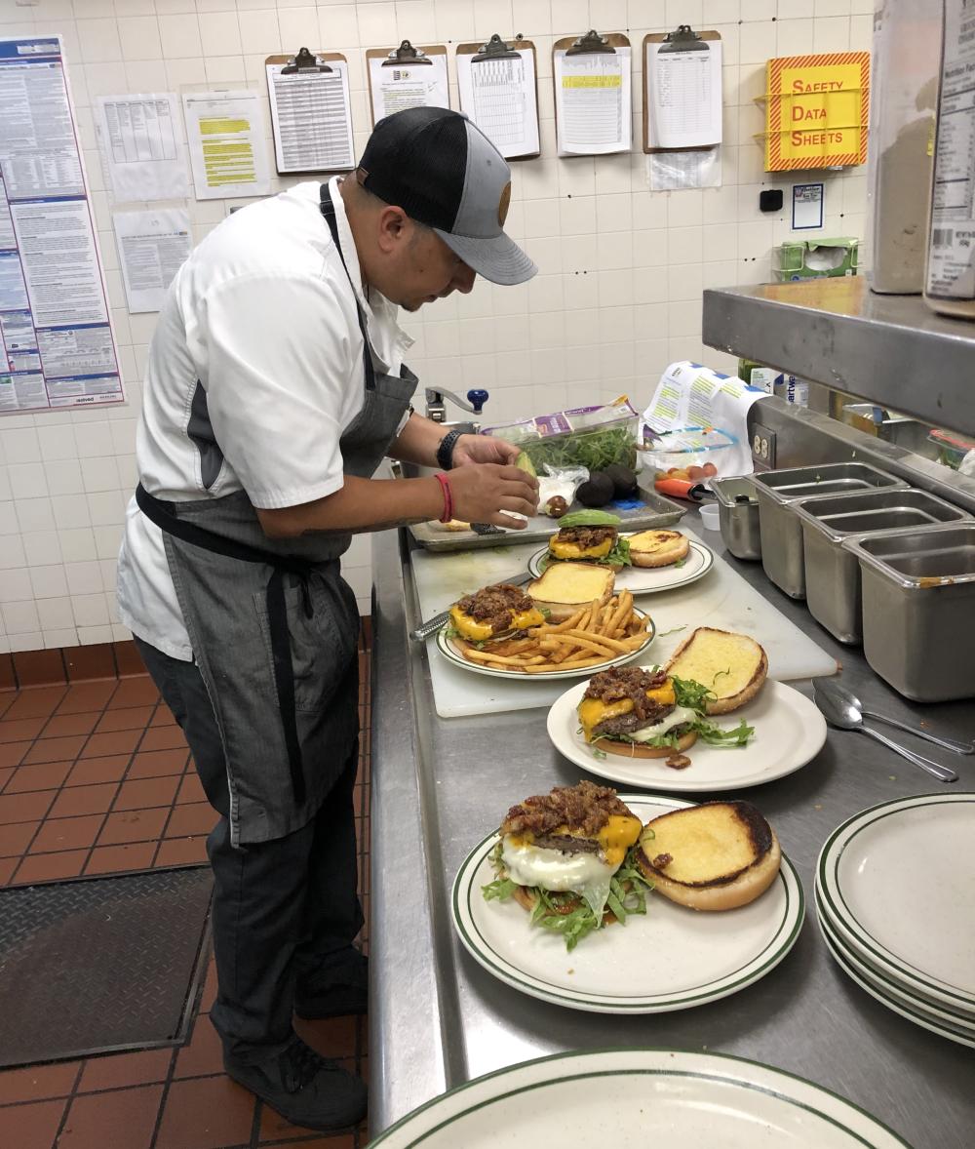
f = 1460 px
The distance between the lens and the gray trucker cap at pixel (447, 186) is 1.75 metres.
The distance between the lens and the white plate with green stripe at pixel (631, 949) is 1.27 metres.
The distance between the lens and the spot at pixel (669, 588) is 1.95 metres.
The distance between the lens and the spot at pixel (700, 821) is 1.36 metres.
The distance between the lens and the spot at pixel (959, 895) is 1.28 metres.
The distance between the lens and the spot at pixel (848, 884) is 1.29 metres.
